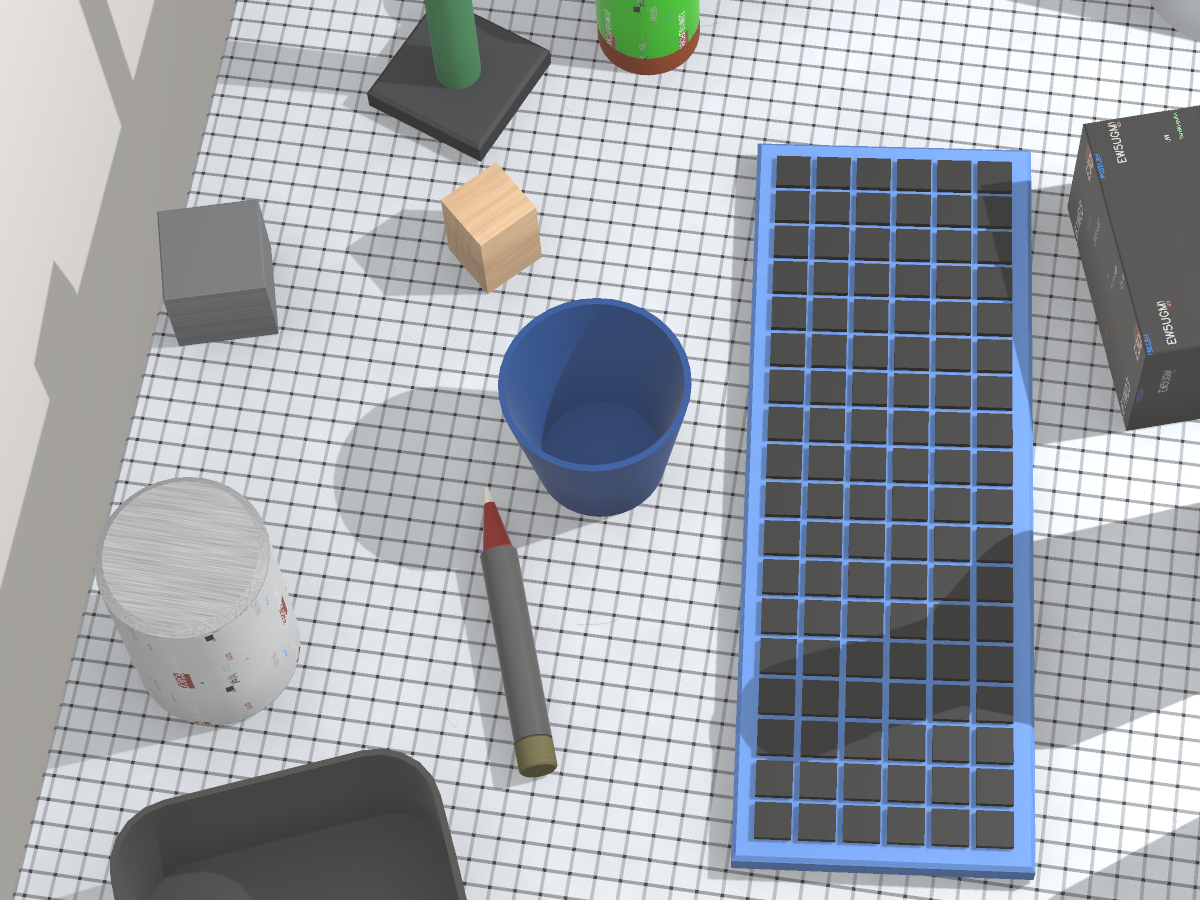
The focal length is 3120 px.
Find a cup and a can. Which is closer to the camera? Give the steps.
Cup: at (596, 402), depth ≈ 144.6 cm
Can: at (198, 599), depth ≈ 129.5 cm
Compare the depths: 129.5 < 144.6
Closer to the camera: can
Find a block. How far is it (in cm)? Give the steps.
Location: (217, 272)
Opposite edges: (208, 205), (225, 340)
Size in pixels = √((225 - 208)² + (340 - 205)²) = 136 px
Physical size ≈ 6.4 cm
Depth = focal length · physical size / size in pixels = 3120 · 6.4 / 136 = 146.8 cm
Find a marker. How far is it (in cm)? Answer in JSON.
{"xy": [516, 647], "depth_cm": 138.0}
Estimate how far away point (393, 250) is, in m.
1.489
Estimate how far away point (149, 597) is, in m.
1.296
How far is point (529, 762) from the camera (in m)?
1.358
